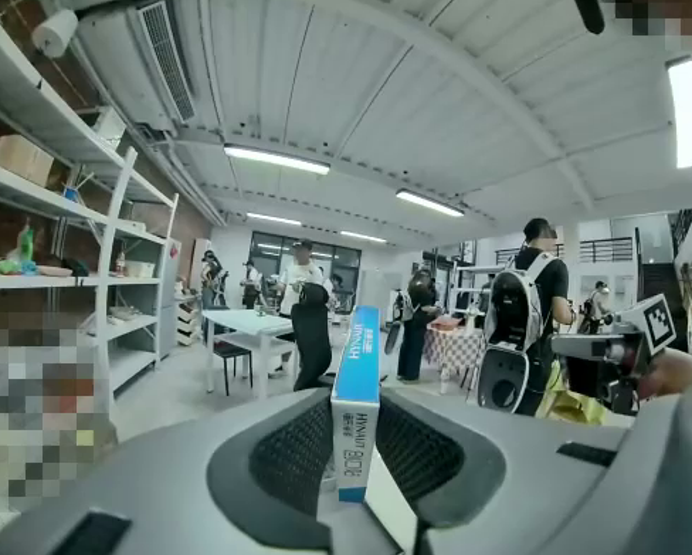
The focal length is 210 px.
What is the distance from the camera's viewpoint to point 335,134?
2.23m

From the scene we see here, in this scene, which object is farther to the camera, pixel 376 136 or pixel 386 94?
pixel 376 136

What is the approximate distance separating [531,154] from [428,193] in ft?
5.42

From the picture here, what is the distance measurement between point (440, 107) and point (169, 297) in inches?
144.69

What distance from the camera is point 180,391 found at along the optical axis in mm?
1651

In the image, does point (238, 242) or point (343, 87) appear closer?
point (343, 87)

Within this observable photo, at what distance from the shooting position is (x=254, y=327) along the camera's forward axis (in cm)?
163.7

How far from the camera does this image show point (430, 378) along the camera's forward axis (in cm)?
280.7

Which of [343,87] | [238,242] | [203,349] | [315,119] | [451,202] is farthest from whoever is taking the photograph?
[238,242]

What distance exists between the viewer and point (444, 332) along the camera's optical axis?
2439 mm

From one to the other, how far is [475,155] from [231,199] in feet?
14.41

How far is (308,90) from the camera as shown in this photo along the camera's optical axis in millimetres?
1615

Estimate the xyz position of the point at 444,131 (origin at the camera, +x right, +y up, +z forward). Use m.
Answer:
(1.023, 1.560, 1.895)

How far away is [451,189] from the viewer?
3090 mm

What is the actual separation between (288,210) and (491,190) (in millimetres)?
3907

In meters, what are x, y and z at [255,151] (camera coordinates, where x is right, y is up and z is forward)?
(-0.980, 1.366, 2.057)

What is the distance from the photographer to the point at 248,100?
1.72m

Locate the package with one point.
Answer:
(353,402)
